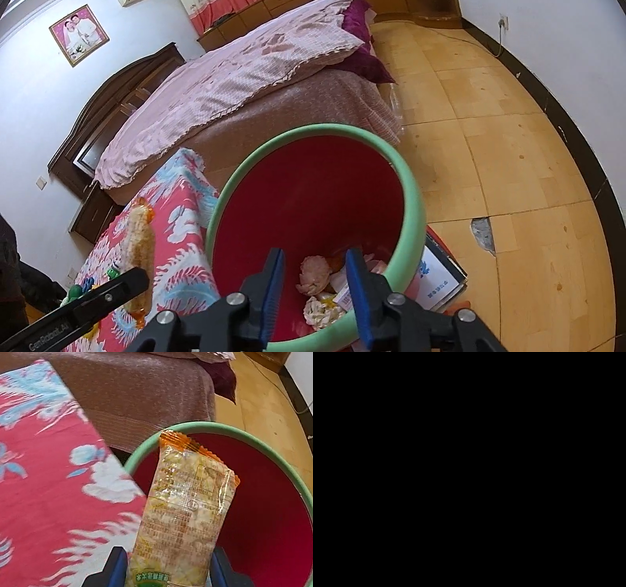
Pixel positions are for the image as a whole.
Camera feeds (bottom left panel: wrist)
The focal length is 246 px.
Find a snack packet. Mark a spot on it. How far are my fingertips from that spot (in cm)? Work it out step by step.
Where the fingertips would meet: pixel (170, 555), depth ≈ 13.1 cm
Snack packet: pixel (182, 522), depth ≈ 11.5 cm
Forward = object depth - fingertip depth = 11.5 - 13.1 = -1.6 cm
Right of the fingertips ≈ 0.6 cm
Down from the fingertips ≈ -2.0 cm
Total distance = √(forward² + right² + down²) = √((-1.6)² + 0.6² + (-2.0)²) = 2.6 cm
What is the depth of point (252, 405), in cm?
144.9
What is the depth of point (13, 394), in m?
0.232
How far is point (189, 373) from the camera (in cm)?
58.3
